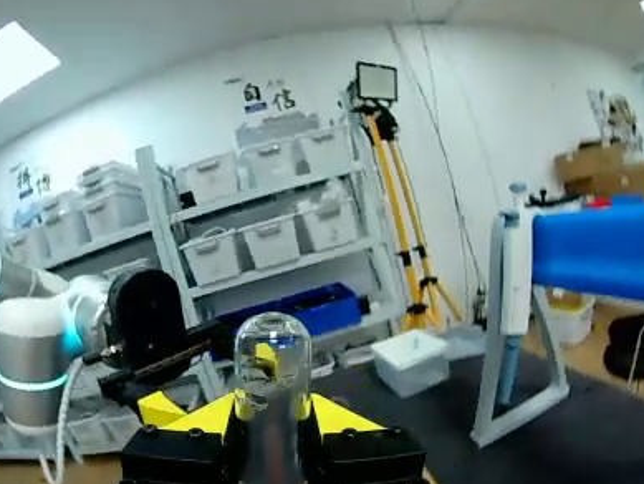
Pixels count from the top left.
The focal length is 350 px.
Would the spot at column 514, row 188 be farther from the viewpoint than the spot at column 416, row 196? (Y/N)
N.
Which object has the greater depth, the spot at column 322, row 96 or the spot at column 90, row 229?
The spot at column 322, row 96 is the farther one.
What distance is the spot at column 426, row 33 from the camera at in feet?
It's about 8.6 ft away.
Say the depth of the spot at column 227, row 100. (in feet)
Approximately 7.7 ft.
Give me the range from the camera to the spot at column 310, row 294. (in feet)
Estimated at 7.5 ft.
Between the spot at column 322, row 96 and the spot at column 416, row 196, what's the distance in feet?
3.3 ft or so.
